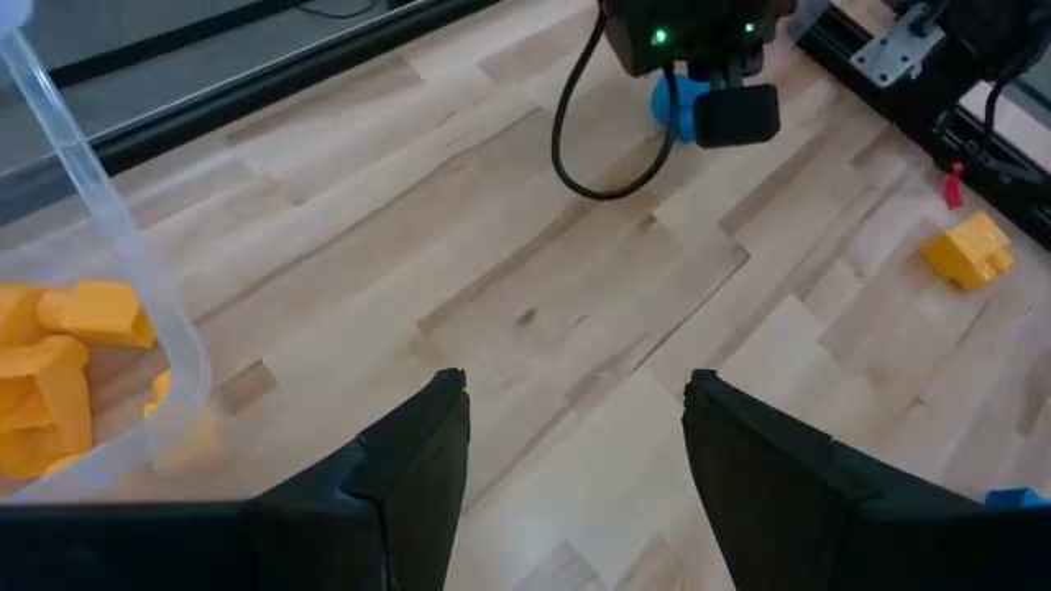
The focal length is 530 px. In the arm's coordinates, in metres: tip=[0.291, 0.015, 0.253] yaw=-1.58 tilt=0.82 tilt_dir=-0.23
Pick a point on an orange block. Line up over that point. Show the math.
Orange block: at (41, 368)
Spot straight below the gripper: (455, 503)
Offset right in the picture: about -0.232 m
Offset up in the picture: about 0.060 m
Picture right, in the arm's axes = (cos(yaw), sin(yaw)) = (cos(-1.58), sin(-1.58)) = (-0.009, -1.000)
Picture up, in the arm's axes = (-sin(yaw), cos(yaw)) = (1.000, -0.009)
Move = offset right * picture right + offset up * picture up = -0.232 * (-0.009, -1.000) + 0.060 * (1.000, -0.009) = (0.062, 0.231) m
Target = tip + move = (0.291, 0.015) + (0.062, 0.231) = (0.353, 0.246) m
Length of the move = sqrt(0.062^2 + 0.231^2) = 0.239 m
Lined up to begin with (within 0.02 m)? 0.239 >= 0.02, so no
